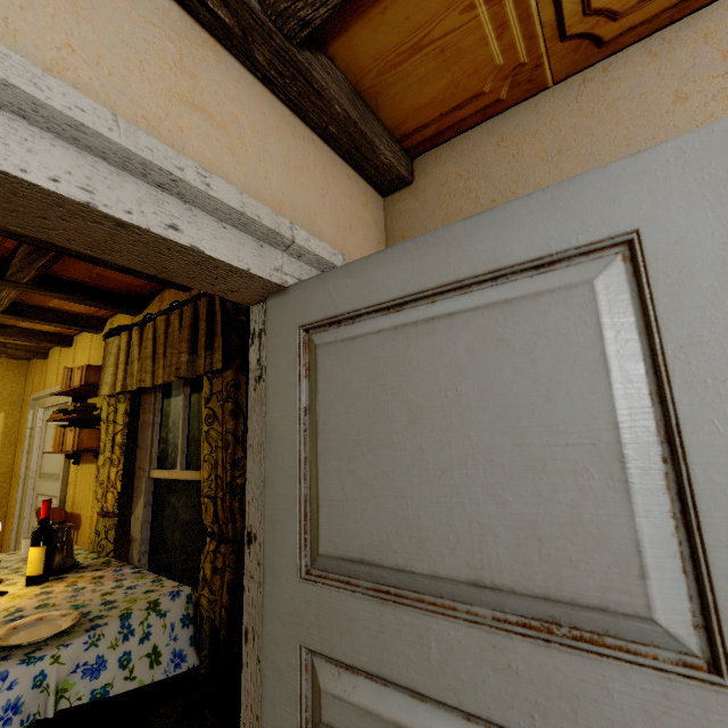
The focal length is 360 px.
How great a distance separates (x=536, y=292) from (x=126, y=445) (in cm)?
337

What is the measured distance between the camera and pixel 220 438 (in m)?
2.06

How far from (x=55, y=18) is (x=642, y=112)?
1618mm

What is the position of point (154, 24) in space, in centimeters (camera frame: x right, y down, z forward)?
(-53, -85, 91)

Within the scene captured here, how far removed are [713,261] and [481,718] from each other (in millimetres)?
884

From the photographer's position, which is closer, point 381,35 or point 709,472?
point 709,472

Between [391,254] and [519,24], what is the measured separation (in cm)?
95

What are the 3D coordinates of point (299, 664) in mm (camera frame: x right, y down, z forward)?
(-163, 763, 923)

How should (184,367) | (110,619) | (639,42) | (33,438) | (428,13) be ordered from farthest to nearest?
(33,438) → (184,367) → (110,619) → (639,42) → (428,13)

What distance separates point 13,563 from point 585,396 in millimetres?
3703

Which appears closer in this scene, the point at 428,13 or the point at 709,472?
the point at 709,472

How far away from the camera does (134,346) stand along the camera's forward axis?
271cm

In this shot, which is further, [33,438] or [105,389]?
[33,438]

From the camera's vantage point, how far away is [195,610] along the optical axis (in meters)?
2.00

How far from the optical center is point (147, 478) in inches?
109

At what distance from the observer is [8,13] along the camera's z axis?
67cm

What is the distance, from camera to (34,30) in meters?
0.70

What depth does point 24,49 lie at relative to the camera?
26.9 inches

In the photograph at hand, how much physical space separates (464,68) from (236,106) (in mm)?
825

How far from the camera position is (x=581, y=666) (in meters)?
0.59

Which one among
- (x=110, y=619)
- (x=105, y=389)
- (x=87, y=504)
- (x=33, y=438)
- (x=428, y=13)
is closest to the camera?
(x=428, y=13)

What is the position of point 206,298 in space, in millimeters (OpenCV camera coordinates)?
(-965, -401, 2230)

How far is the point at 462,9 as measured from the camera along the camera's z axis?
112 cm
